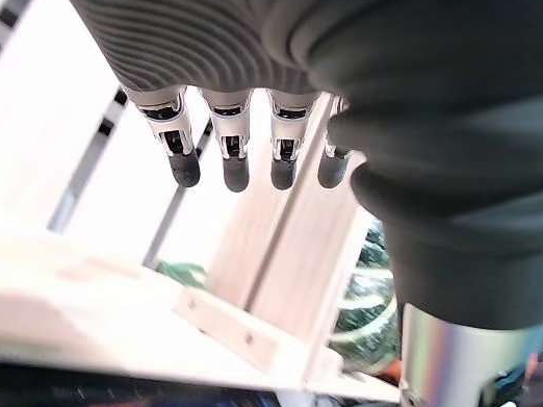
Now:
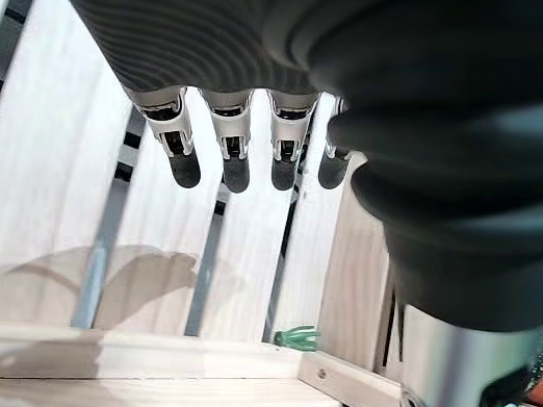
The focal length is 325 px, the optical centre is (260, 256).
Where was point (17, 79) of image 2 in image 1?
out of view
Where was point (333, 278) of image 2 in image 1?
[233, 227]
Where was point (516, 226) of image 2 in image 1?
on the gripper
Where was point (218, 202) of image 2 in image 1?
[118, 108]
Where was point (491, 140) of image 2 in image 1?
on the gripper
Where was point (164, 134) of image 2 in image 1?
on the gripper
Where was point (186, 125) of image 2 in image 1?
on the gripper
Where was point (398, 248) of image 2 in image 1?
on the gripper
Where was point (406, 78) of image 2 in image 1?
on the gripper
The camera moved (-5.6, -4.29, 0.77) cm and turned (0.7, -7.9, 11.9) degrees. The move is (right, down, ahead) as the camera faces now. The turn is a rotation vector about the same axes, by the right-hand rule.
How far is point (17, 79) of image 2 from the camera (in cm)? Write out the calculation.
Same point in image 1: out of view, so can't triangulate
Estimated depth: about 16.7 cm
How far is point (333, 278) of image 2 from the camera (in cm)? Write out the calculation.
Same point in image 1: (233, 227)
Lens distortion: small
Corrected for the turn = (233, 227) rotated by (-0.7, 7.9, -11.9) degrees = (273, 233)
Shift in x = 273 - 333 = -60 px
Pixels from centre = 273 - 260 = 13 px
Depth = (focal length * move right - pixels from centre * move ahead) / shift = (325 * (-5.6) - 13 * 0.77) / (-60) = (-1820 - 10.01) / (-60) = -1830.01 / (-60) = 30.5 cm
